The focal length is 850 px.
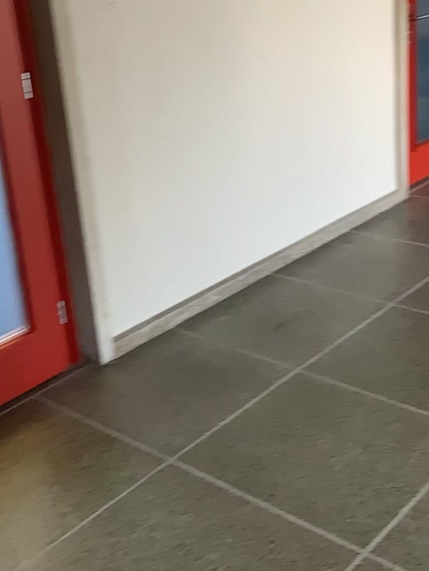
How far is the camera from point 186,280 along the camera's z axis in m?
3.62

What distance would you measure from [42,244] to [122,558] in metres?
1.21

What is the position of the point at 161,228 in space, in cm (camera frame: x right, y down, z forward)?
(-21, -23, 346)

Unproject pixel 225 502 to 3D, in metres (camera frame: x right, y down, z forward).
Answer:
(0.03, 0.61, 2.48)

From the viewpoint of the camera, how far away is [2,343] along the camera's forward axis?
3.07 metres

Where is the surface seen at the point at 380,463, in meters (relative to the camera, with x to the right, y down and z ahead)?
(0.49, 0.52, 2.61)

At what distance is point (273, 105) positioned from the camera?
3.83 meters

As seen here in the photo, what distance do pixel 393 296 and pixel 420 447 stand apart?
44.6 inches

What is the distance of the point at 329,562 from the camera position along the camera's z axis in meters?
2.24

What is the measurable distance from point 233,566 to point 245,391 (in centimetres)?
87

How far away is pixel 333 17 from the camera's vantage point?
4056 mm

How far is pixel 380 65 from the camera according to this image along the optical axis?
4.49 m

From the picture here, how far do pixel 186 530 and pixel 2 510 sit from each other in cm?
55

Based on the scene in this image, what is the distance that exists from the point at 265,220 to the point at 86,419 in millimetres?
1439

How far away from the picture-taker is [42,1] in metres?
2.79

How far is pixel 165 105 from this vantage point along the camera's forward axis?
10.9ft

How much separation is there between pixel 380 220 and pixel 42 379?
2.18 metres

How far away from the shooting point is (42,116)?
115 inches
